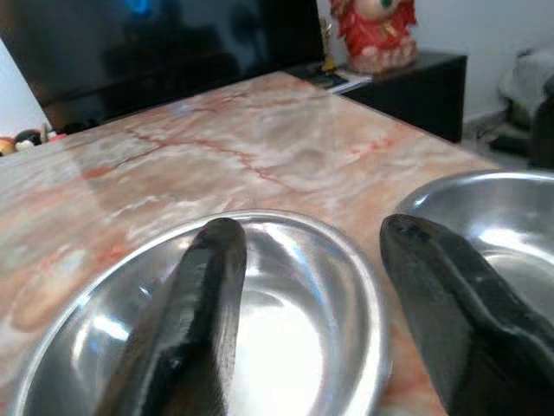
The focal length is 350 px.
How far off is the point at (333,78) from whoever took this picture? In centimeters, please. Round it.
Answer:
Roughly 120cm.
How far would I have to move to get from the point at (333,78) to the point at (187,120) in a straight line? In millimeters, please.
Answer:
Roughly 700mm.
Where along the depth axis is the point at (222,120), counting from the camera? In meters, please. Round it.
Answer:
Roughly 0.60m.
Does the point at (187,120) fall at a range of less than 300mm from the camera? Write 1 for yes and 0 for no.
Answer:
0
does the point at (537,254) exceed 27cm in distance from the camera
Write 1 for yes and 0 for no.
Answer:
0
